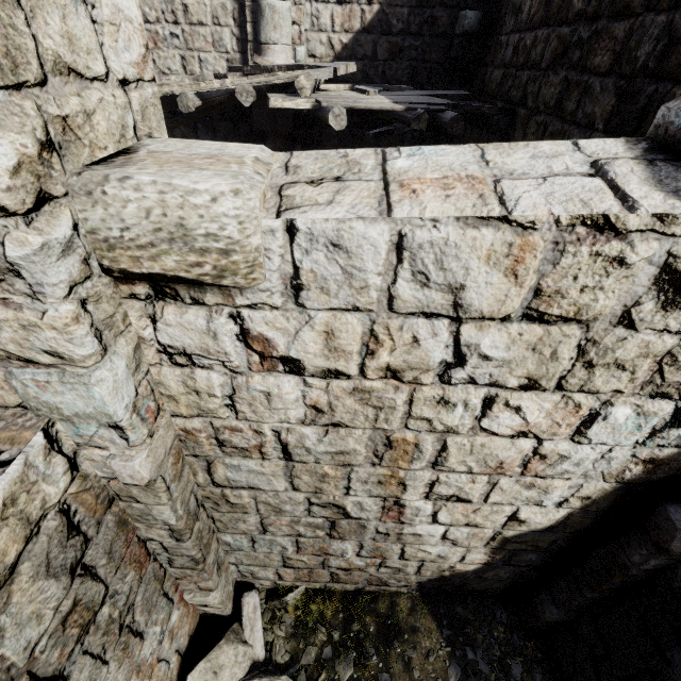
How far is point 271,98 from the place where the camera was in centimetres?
514

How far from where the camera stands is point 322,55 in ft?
27.2

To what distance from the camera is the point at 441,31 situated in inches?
312

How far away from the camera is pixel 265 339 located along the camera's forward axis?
6.00 ft

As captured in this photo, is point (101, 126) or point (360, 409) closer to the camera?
point (101, 126)

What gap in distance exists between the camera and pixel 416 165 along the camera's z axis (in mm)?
1623

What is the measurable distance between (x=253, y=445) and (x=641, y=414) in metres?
2.53

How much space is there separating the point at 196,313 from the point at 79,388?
0.61 metres

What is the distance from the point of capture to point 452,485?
273cm

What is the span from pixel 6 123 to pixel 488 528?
4061mm

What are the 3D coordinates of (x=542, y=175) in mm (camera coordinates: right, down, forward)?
(896, -735, 1513)

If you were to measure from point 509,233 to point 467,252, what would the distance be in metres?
0.17

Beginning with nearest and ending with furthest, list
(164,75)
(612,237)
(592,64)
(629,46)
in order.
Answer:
(612,237) < (629,46) < (592,64) < (164,75)

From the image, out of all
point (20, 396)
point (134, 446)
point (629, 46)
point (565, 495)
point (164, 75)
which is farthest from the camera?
point (164, 75)

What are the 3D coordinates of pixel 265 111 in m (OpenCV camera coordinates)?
(-1.84, -5.63, 8.36)

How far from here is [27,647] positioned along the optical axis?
1.67 m

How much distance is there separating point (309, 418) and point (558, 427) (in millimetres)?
1620

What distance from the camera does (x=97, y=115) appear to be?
145 cm

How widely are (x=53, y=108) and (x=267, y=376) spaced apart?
56.6 inches

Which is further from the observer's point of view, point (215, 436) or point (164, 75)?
point (164, 75)

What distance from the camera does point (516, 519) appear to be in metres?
3.07

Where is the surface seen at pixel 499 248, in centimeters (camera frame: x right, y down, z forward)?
(68, -39, 145)

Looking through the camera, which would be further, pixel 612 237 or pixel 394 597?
pixel 394 597
